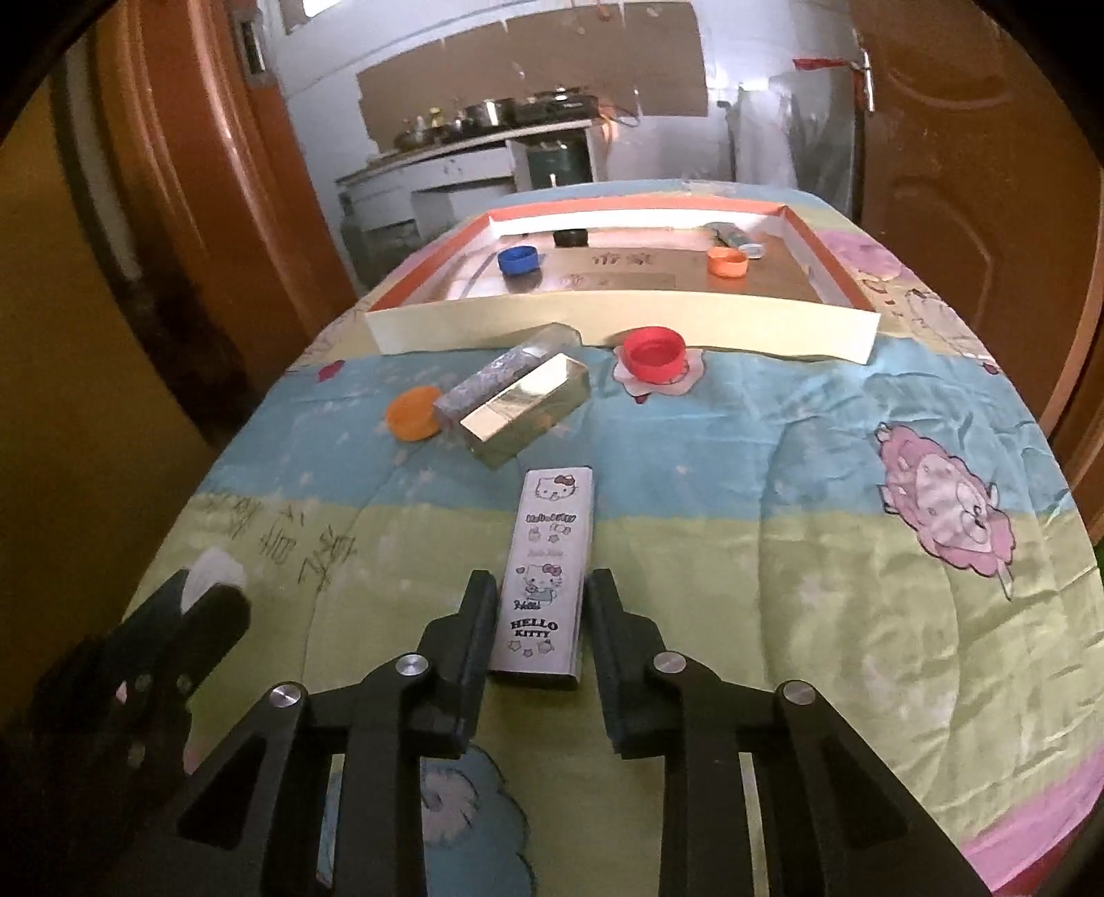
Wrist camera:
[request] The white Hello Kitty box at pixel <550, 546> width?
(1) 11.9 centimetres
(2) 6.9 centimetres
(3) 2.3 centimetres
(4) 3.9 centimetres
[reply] (3) 2.3 centimetres
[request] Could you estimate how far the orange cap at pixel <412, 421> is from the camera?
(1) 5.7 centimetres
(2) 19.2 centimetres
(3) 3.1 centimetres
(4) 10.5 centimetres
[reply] (2) 19.2 centimetres
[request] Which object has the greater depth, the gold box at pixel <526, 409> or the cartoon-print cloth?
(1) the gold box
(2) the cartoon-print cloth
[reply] (1) the gold box
